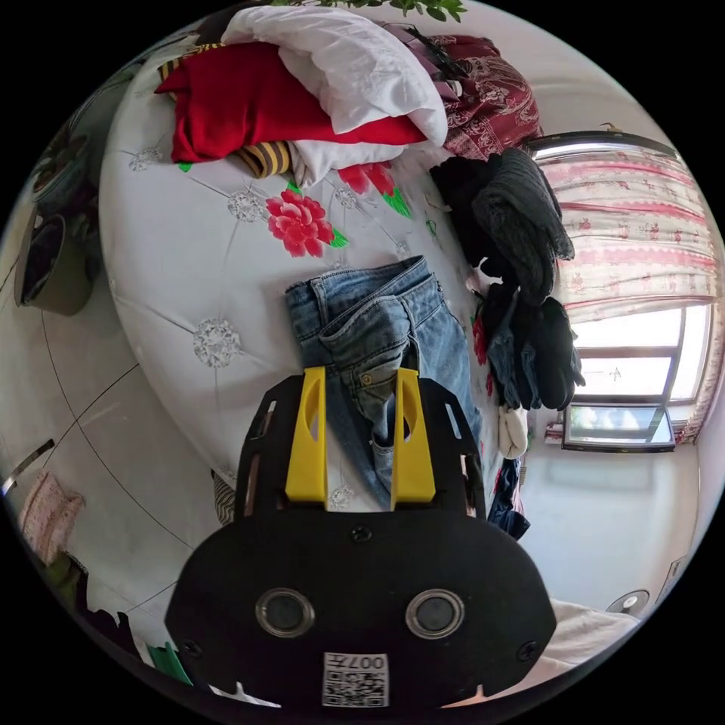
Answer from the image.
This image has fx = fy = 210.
point (502, 211) depth from viewpoint (centimetres): 33
foreground pick, point (518, 248) vs point (245, 392): point (245, 392)
nearer item, point (513, 411) vs point (232, 205): point (232, 205)
true distance point (502, 211) to point (257, 265) (centimetres): 50
point (257, 265) observed depth (centimetres): 16
sensor-to-point (212, 225) distance (centimetres): 12
Distance (point (212, 225), point (232, 205)) (centimetres): 3
